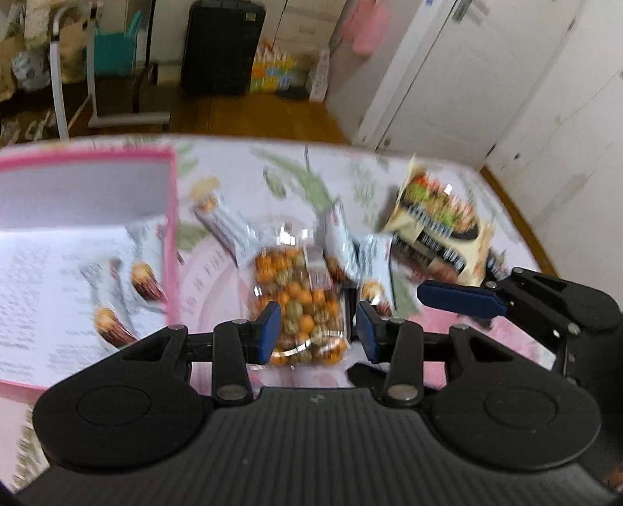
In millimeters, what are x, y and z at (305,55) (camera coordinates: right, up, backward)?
(-57, 1097, -1483)

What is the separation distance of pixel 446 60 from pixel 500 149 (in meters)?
0.80

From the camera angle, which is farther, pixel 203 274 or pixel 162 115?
pixel 162 115

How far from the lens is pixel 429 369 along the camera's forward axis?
280 millimetres

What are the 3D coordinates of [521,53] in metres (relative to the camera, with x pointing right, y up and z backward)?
(1.093, 0.986, -0.989)

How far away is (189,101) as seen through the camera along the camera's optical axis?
1238 millimetres

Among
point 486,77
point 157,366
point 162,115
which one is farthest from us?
point 486,77

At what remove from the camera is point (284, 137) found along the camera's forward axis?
1.28 m

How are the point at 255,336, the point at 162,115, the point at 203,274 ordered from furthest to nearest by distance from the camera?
1. the point at 162,115
2. the point at 203,274
3. the point at 255,336

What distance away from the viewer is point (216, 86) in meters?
1.27

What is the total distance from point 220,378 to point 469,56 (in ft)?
5.00

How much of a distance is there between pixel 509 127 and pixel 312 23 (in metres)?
1.34

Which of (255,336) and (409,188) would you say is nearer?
(255,336)

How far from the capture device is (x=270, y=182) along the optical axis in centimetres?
39.2

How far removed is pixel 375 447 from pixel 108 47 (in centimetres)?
143.3

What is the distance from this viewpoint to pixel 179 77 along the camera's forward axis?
1295 millimetres

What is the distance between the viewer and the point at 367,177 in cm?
47.3

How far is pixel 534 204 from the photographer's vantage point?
4.398ft

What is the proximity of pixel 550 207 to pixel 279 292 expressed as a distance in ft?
5.53

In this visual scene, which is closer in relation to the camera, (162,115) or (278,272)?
(278,272)

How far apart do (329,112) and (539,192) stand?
1332mm

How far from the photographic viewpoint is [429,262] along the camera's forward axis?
345 millimetres

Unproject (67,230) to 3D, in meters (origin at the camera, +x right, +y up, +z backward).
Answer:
(-0.282, 0.011, -0.242)
